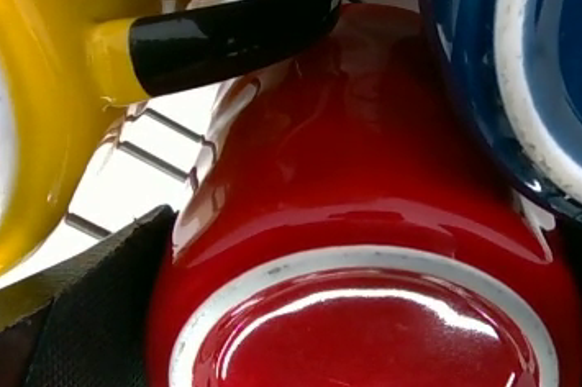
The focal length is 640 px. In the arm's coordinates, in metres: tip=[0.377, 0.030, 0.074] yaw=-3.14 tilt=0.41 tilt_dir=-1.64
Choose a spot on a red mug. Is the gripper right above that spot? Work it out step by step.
Red mug: at (368, 332)
Where the gripper would land: (363, 216)
Error right in the image ≈ 0.000 m
Error up in the image ≈ 0.009 m, ignoring height (the point only appears below the landing spot because of the viewpoint)
Image right, in the arm's axes = (cos(yaw), sin(yaw)) = (cos(-3.14), sin(-3.14)) = (-1.000, -0.002)
Image up, in the arm's axes = (-sin(yaw), cos(yaw)) = (0.002, -1.000)
Move = error right × image right + error up × image up = 0.000 × (-1.000, -0.002) + 0.009 × (0.002, -1.000) = (0.000, -0.009) m
New position = tip + move = (0.377, 0.030) + (0.000, -0.009) = (0.377, 0.021) m
Distance to move = √(0.000² + (-0.009)²) = 0.009 m
Lined up (within 0.02 m)? 0.009 < 0.02, so yes
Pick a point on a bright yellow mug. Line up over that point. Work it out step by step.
Bright yellow mug: at (4, 20)
Where the gripper would land: (363, 216)
Error right in the image ≈ -0.046 m
Error up in the image ≈ 0.061 m
Image right, in the arm's axes = (cos(yaw), sin(yaw)) = (cos(-3.14), sin(-3.14)) = (-1.000, -0.002)
Image up, in the arm's axes = (-sin(yaw), cos(yaw)) = (0.002, -1.000)
Move = error right × image right + error up × image up = -0.046 × (-1.000, -0.002) + 0.061 × (0.002, -1.000) = (0.046, -0.061) m
New position = tip + move = (0.377, 0.030) + (0.046, -0.061) = (0.423, -0.031) m
Distance to move = √(0.046² + (-0.061)²) = 0.076 m
Lined up before moving (within 0.02 m)? 0.076 ≥ 0.02, so no
